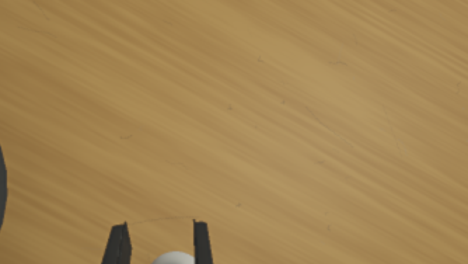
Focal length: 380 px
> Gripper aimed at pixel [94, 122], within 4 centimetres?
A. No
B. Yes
B
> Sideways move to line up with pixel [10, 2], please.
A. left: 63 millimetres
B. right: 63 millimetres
A
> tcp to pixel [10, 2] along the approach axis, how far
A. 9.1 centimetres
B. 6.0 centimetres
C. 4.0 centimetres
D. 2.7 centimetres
A
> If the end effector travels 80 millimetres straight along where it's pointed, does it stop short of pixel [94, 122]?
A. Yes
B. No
B
